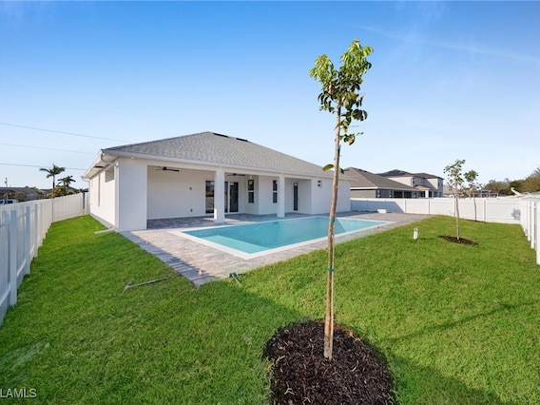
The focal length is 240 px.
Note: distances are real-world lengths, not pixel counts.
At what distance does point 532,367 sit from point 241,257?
5.36 meters

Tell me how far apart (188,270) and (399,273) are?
4718 millimetres

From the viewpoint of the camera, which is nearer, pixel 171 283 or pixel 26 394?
pixel 26 394

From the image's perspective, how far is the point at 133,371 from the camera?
9.24 feet

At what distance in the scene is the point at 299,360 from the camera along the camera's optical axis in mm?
2872

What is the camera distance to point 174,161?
38.8 feet

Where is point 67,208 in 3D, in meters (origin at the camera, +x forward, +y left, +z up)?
(18.87, 15.28, -0.47)

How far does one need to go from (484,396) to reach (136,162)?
12.2 metres

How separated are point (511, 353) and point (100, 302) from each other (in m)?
6.25

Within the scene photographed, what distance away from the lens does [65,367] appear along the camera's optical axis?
115 inches

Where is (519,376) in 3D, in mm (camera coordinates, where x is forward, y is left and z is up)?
(2633, -2755, -1925)

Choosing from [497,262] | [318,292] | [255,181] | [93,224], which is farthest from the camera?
[255,181]

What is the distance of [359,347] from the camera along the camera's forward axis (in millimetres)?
3112

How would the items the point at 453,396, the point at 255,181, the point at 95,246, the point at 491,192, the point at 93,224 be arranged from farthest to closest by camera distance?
the point at 491,192, the point at 255,181, the point at 93,224, the point at 95,246, the point at 453,396

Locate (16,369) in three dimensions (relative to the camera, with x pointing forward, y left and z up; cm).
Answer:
(294, 295, -195)

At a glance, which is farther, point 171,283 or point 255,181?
point 255,181

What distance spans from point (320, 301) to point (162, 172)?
1344 cm

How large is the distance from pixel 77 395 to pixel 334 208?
3274mm

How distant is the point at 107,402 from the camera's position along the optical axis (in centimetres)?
244

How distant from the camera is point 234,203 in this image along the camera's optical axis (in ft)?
61.0

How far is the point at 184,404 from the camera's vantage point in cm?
239

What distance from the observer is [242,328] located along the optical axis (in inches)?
137

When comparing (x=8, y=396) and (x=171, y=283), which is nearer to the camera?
(x=8, y=396)
